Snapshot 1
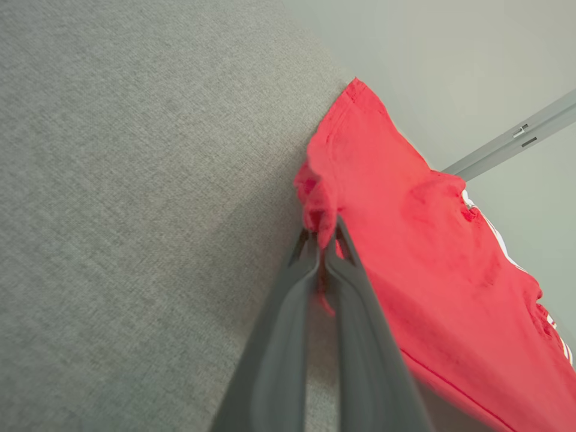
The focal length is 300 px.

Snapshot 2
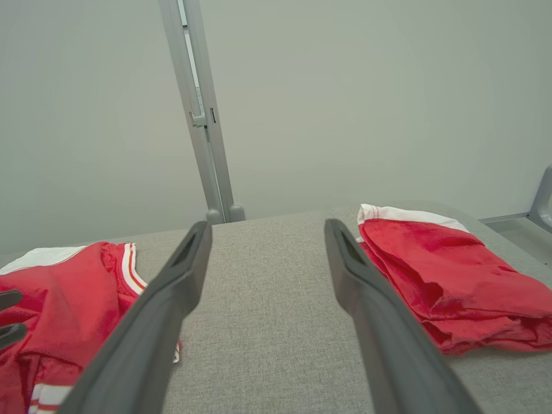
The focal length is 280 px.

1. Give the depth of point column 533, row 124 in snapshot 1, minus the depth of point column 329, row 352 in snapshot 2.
37.5 cm.
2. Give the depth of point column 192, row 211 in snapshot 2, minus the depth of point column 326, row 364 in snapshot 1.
60.7 cm.
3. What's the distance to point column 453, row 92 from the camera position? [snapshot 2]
72.0 cm.
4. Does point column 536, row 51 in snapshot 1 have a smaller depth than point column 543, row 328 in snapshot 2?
No.
